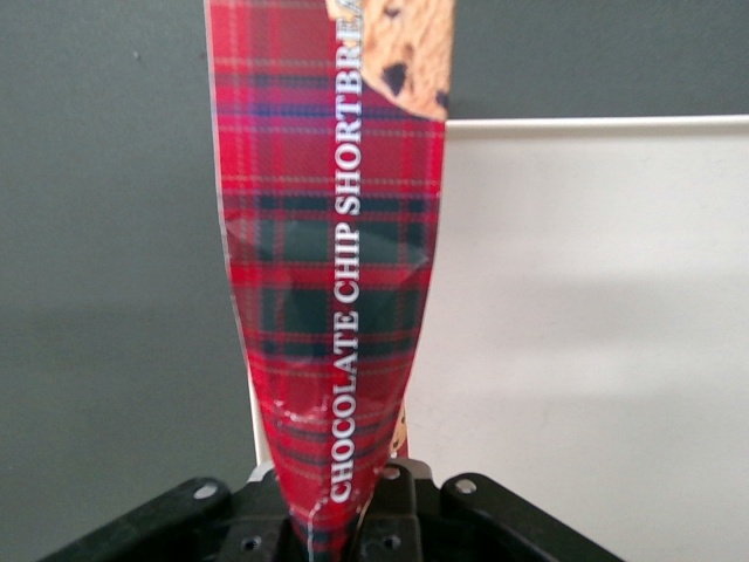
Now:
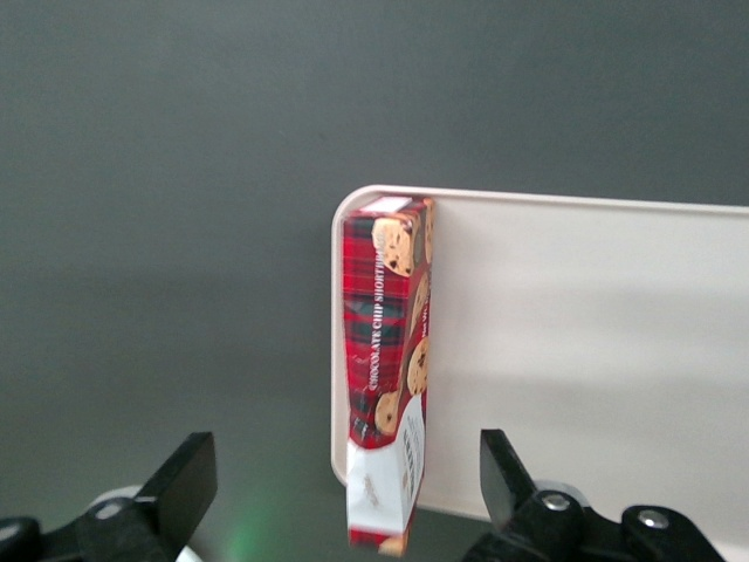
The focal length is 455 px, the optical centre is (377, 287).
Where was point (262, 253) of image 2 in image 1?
[155, 263]
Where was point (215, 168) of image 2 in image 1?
[73, 143]
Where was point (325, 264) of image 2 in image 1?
hidden
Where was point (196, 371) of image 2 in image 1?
[76, 439]
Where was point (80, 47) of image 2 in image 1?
out of view
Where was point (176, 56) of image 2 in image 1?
out of view
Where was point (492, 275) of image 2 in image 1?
[481, 269]
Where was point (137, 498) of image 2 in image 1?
on the gripper
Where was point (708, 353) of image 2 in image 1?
out of view
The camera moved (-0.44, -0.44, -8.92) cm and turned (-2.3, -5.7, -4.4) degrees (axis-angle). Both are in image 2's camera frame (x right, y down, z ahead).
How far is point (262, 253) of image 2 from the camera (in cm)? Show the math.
Match in image 1: (155, 263)
Lens distortion: small
Without the rotation = (155, 263) rotated by (2.3, 5.7, 4.4) degrees = (211, 231)
Shift in x = 211 − 262 = -51 px
Pixels from centre = 211 − 377 = -166 px
Depth = (focal length × move right − pixels from centre × move ahead) / shift = (455 × (-0.44) − (-166) × (-8.92)) / (-51) = (-200.2 − 1480.72) / (-51) = -1680.92 / (-51) = 33.0 cm
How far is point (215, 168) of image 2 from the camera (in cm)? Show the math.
Match in image 1: (73, 143)
Lens distortion: small
Without the rotation = (73, 143) rotated by (2.3, 5.7, 4.4) degrees = (143, 111)
Shift in x = 143 − 215 = -72 px
Pixels from centre = 143 − 377 = -234 px
Depth = (focal length × move right − pixels from centre × move ahead) / shift = (455 × (-0.44) − (-234) × (-8.92)) / (-72) = (-200.2 − 2087.28) / (-72) = -2287.48 / (-72) = 31.8 cm
